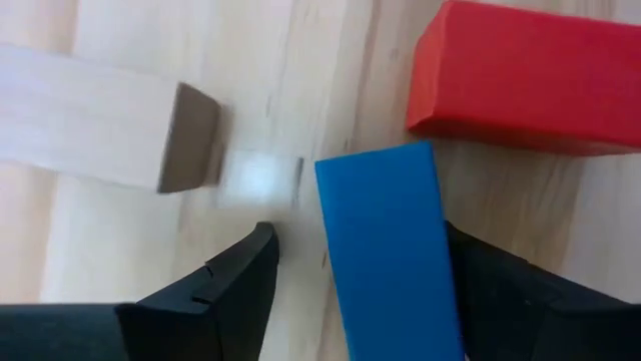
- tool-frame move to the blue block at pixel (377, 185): right 0.1 in; up 1.2 in; back 1.0 in
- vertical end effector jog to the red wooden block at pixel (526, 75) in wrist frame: up 2.1 in
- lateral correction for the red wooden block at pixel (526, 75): right
